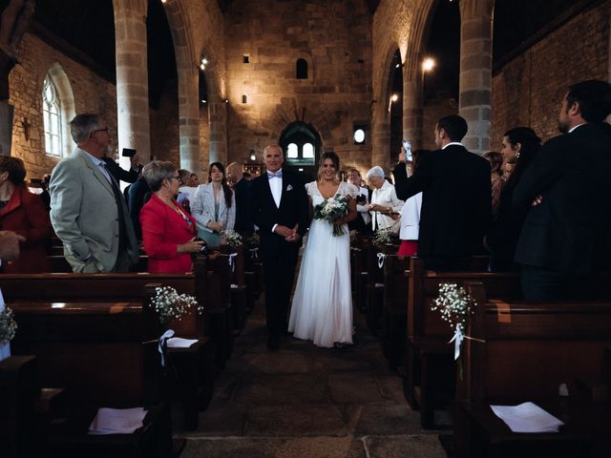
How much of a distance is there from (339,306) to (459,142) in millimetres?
1765

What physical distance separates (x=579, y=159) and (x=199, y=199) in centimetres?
406

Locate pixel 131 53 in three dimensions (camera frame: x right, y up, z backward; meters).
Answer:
(-2.90, 2.91, -7.16)

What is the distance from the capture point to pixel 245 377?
3.15m

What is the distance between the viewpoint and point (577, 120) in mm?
2082

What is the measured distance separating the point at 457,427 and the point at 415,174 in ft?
4.90

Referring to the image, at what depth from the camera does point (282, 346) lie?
3834 millimetres

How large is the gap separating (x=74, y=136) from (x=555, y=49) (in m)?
12.3

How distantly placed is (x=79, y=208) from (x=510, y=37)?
571 inches

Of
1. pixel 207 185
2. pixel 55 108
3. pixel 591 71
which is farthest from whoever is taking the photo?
pixel 55 108

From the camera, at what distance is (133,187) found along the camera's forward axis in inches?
196

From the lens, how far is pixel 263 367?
3.33 meters

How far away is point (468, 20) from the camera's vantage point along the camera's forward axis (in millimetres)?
6914

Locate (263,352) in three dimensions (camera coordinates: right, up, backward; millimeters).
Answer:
(-365, -1062, -3699)

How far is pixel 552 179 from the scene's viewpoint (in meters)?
2.01

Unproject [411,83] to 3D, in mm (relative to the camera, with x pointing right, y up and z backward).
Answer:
(2646, 3619, -10703)

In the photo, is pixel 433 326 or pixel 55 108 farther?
pixel 55 108

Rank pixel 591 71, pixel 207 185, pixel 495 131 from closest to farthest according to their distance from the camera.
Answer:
pixel 207 185 → pixel 591 71 → pixel 495 131

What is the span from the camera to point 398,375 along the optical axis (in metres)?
3.19

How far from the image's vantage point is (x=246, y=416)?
2.53 metres

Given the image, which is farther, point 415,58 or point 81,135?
point 415,58

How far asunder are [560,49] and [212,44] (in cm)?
1023
